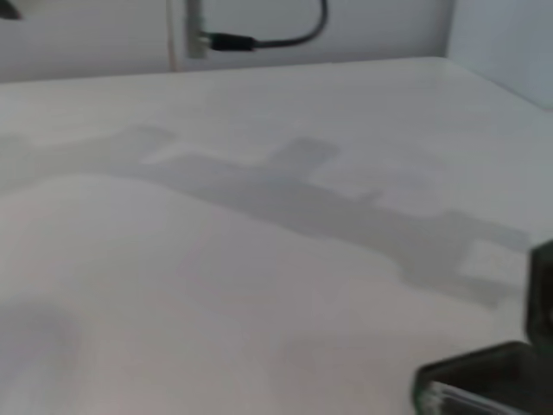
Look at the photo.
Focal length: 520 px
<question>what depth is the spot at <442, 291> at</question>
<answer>Relative to the camera, the spot at <442, 291> sits at a depth of 316 mm.</answer>
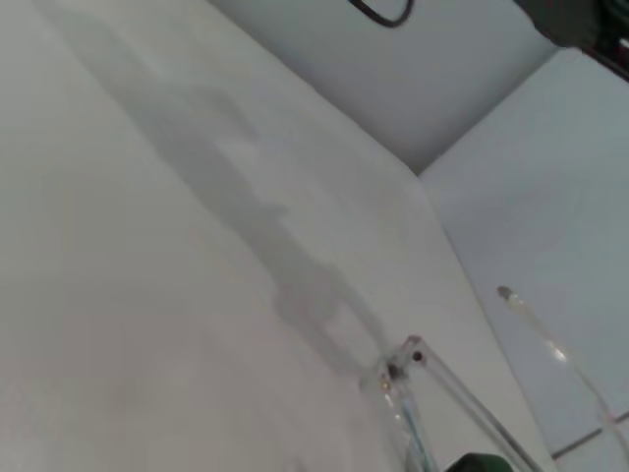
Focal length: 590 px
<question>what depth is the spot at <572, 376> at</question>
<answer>Relative to the camera, the spot at <572, 376> sits at a depth of 516 mm.</answer>
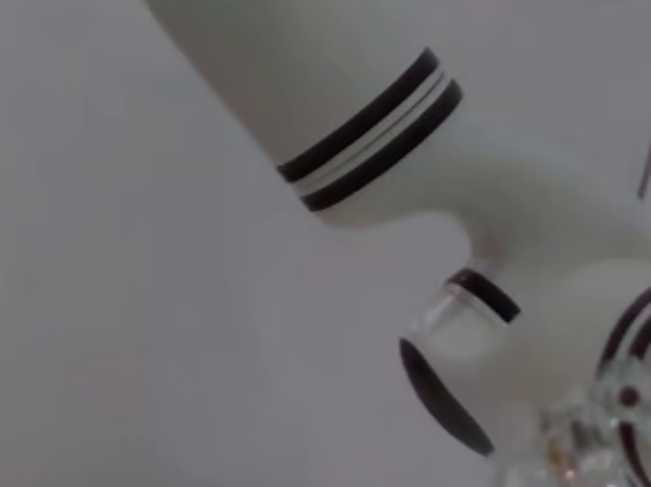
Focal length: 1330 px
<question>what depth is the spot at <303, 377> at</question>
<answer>Relative to the camera, the spot at <303, 377> sits at a depth of 723 mm.</answer>
